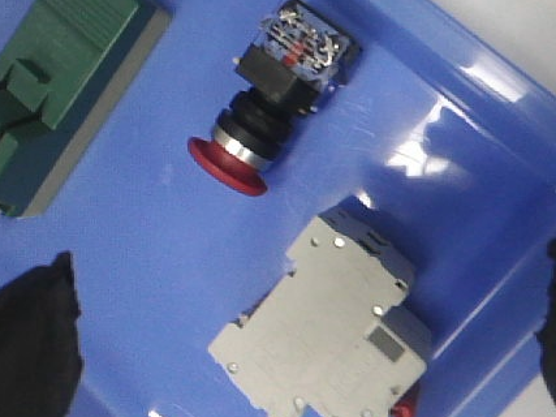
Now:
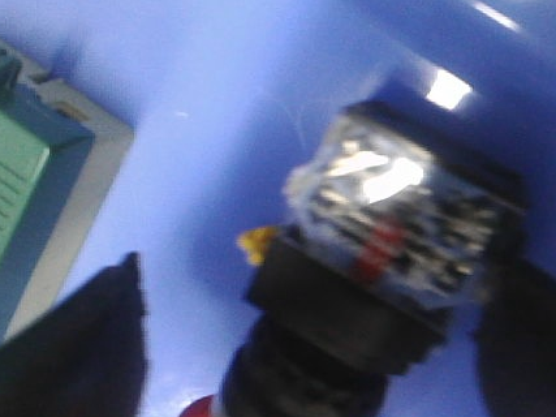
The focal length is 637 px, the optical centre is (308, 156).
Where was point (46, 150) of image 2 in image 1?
[137, 6]
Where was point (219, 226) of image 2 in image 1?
[208, 67]
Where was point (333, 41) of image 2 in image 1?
out of view
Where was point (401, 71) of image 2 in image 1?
out of view
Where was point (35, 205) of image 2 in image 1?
[126, 33]
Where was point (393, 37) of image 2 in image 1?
out of view
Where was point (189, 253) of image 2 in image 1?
[190, 81]
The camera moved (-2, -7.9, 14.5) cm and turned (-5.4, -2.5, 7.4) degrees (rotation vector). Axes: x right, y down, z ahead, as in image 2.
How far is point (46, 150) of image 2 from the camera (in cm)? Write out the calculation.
In image 1: (137, 6)
Lens distortion: small
Without the rotation = (137, 6) rotated by (5.4, 2.5, -7.4) degrees = (141, -35)
Disparity in y = -35 − 150 = -185 px
Pixels from centre = -35 − 156 = -191 px
Depth = (focal length × move down − pixels from centre × move ahead) ÷ disparity = (637 × (-7.9) − (-191) × 14.5) ÷ (-185) = (-5032.3 − (-2769.5)) ÷ (-185) = -2262.8 ÷ (-185) = 12.2 cm
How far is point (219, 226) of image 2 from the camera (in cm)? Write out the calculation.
In image 1: (208, 67)
Lens distortion: small
Without the rotation = (208, 67) rotated by (5.4, 2.5, -7.4) degrees = (220, 18)
Disparity in y = 18 − 226 = -208 px
Pixels from centre = 18 − 156 = -138 px
Depth = (focal length × move down − pixels from centre × move ahead) ÷ disparity = (637 × (-7.9) − (-138) × 14.5) ÷ (-208) = (-5032.3 − (-2001)) ÷ (-208) = -3031.3 ÷ (-208) = 14.6 cm
